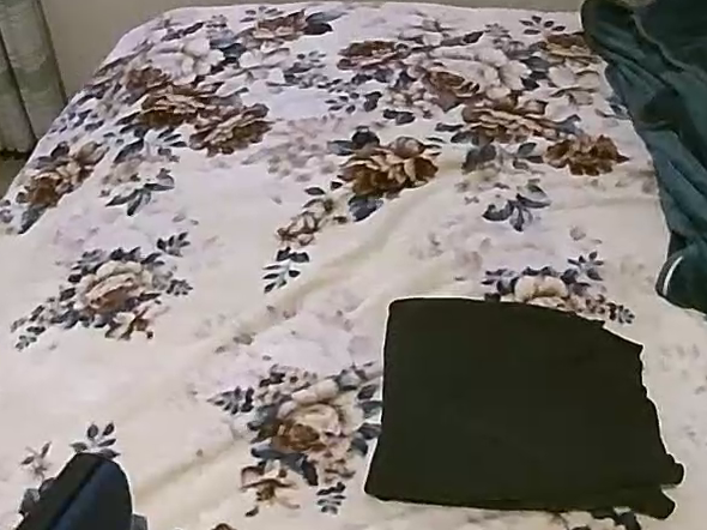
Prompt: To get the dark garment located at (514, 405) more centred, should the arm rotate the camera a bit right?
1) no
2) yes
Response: 2

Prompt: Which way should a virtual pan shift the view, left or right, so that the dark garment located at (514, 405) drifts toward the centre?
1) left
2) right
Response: 2

